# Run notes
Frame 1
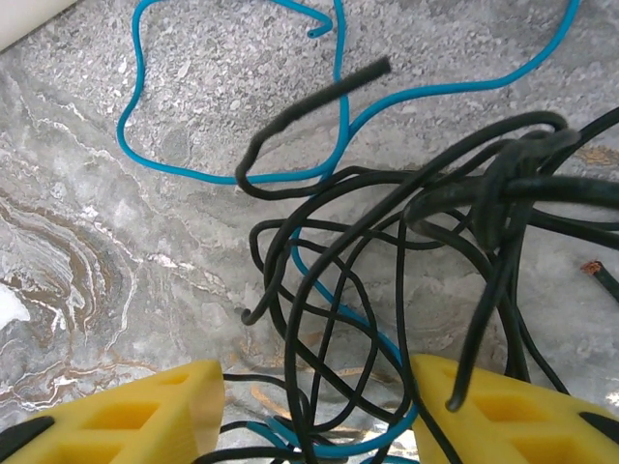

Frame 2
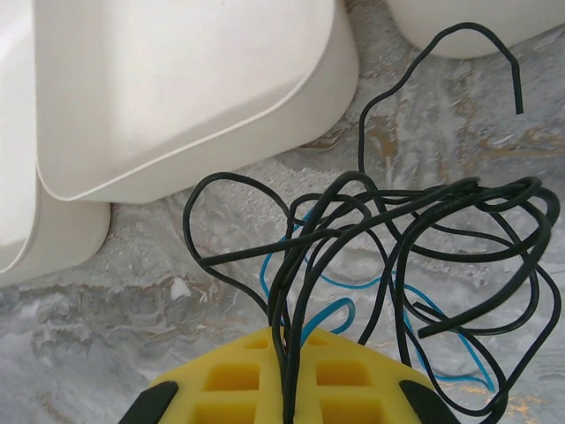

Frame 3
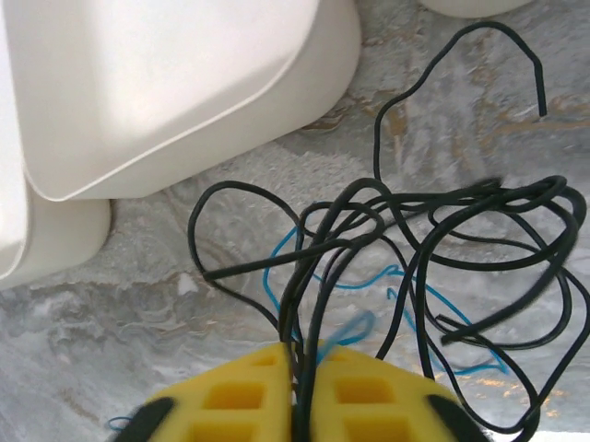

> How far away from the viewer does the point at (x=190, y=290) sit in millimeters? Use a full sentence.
In this image, the depth of the point at (x=190, y=290) is roughly 287mm.
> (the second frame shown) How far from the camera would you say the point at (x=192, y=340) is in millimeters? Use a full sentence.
The camera sees the point at (x=192, y=340) at a depth of 276mm.
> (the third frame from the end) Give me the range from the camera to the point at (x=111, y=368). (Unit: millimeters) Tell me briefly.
The point at (x=111, y=368) appears at a camera distance of 129mm.
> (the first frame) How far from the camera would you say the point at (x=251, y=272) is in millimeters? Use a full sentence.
Seen from the camera, the point at (x=251, y=272) lies at a depth of 110mm.
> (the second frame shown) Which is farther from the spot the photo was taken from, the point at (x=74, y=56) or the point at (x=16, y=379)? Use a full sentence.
Comparing the point at (x=74, y=56) with the point at (x=16, y=379), the object at greater depth is the point at (x=16, y=379).
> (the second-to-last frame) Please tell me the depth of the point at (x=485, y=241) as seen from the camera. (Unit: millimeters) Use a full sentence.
The distance between the lens and the point at (x=485, y=241) is 190mm.
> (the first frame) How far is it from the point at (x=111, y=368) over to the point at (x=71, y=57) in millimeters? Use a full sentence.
Between the point at (x=111, y=368) and the point at (x=71, y=57), the distance is 106mm.
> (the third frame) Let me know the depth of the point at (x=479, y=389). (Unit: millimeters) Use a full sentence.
The photo places the point at (x=479, y=389) at a depth of 186mm.
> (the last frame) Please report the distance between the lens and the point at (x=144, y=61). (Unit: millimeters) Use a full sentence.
Seen from the camera, the point at (x=144, y=61) lies at a depth of 308mm.
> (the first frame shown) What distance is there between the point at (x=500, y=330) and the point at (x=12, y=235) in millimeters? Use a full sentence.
In the real scene, the point at (x=500, y=330) and the point at (x=12, y=235) are separated by 166mm, point to point.
